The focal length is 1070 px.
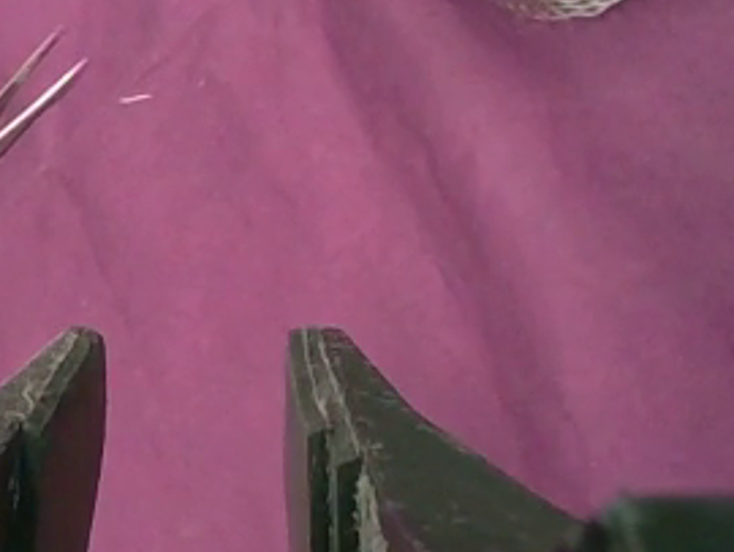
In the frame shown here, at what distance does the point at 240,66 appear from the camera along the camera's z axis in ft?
1.012

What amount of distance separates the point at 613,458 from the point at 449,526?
17.8 centimetres

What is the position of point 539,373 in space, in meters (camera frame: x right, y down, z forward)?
(0.040, 0.023, 0.258)

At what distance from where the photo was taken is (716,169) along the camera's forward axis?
244 millimetres

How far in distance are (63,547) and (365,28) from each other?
0.675 ft

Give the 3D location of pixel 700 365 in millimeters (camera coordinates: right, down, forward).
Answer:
(71, 19, 242)

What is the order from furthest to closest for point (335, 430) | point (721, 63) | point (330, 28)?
point (330, 28), point (721, 63), point (335, 430)

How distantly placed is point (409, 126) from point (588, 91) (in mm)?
47

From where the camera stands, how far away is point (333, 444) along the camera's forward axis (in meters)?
0.099

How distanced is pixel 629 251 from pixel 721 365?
0.032 meters

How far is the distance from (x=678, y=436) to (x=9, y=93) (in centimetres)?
24.0

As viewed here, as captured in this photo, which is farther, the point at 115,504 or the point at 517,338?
the point at 115,504

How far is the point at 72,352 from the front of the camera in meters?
0.126

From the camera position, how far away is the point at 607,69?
256mm

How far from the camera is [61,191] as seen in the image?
339 mm

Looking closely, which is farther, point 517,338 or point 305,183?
point 305,183

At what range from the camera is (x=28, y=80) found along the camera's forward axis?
0.351 metres

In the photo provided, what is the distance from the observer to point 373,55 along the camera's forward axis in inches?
11.28

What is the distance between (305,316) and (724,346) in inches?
4.21

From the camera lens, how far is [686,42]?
0.249 meters

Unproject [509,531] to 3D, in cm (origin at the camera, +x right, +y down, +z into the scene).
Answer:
(1.0, 1.8, 7.8)

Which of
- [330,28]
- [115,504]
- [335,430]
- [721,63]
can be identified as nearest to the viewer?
[335,430]
